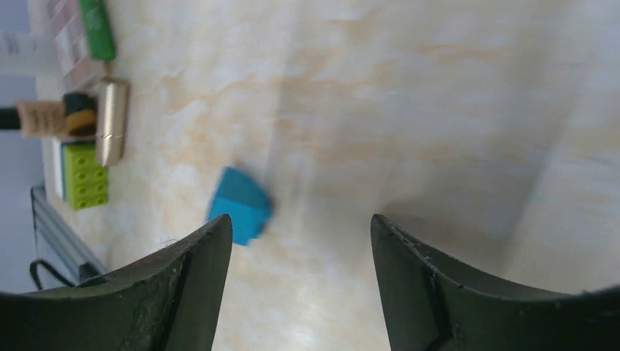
the tan tube at (115,87) lateral offset:
Left: 158 millimetres
the green brick at (85,173) distance from lens:
309 millimetres
lateral correction for the white bottle:
Left
